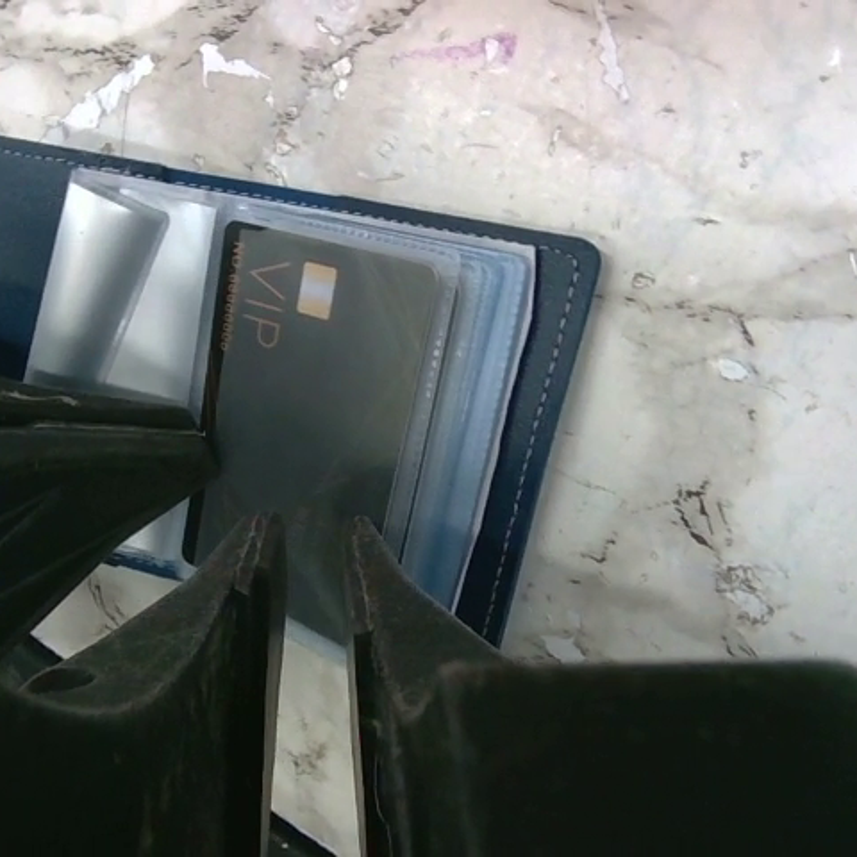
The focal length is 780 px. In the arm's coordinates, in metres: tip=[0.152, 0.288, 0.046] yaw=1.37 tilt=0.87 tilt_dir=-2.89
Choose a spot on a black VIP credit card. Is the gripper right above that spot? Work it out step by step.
Black VIP credit card: pixel (325, 325)
Where the gripper would land: (383, 500)
Gap right in the image: about -0.010 m
Gap up in the image: about 0.040 m
Image right, in the arm's axes = (cos(yaw), sin(yaw)) = (cos(1.37), sin(1.37)) = (0.199, 0.980)
Image up, in the arm's axes = (-sin(yaw), cos(yaw)) = (-0.980, 0.199)
Move = gap right * image right + gap up * image up = -0.010 * (0.199, 0.980) + 0.040 * (-0.980, 0.199) = (-0.041, -0.002) m
Target = tip + move = (0.152, 0.288) + (-0.041, -0.002) = (0.111, 0.286) m
Length of the move = sqrt((-0.041)^2 + (-0.002)^2) = 0.041 m
Lined up (within 0.02 m)? 0.041 >= 0.02, so no
